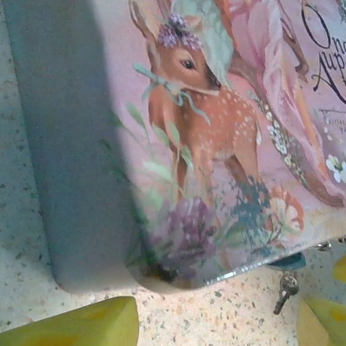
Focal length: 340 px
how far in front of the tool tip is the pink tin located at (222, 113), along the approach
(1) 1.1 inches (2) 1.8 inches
(2)
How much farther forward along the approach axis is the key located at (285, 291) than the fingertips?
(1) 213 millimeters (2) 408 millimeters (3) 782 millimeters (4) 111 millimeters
(4)
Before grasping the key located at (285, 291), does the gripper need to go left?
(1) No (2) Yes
(1)
